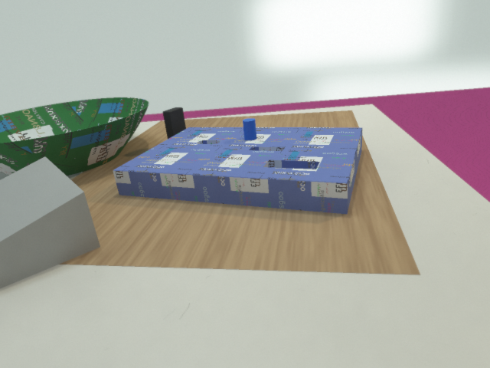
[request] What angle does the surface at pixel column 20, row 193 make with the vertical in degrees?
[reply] approximately 75 degrees
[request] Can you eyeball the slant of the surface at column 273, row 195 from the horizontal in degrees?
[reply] approximately 90 degrees
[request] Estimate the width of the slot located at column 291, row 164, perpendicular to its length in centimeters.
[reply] approximately 1.8 cm
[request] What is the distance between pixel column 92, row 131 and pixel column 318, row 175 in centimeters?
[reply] approximately 24.2 cm
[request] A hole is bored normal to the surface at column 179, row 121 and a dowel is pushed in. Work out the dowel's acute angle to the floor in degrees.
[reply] approximately 0 degrees
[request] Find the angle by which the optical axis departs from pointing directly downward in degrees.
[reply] approximately 67 degrees
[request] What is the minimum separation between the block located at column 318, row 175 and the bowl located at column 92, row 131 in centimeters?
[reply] approximately 4.5 cm
